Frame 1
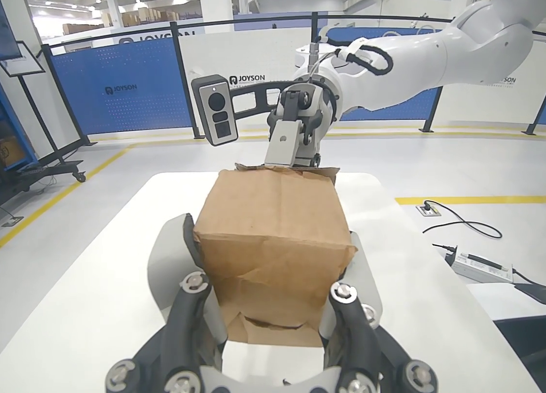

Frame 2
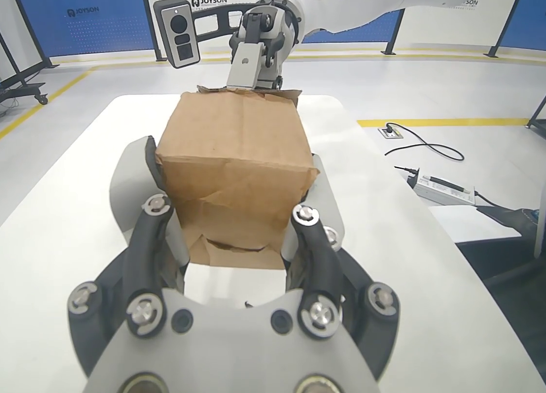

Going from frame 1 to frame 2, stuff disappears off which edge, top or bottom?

Top

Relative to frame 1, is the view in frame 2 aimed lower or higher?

Lower

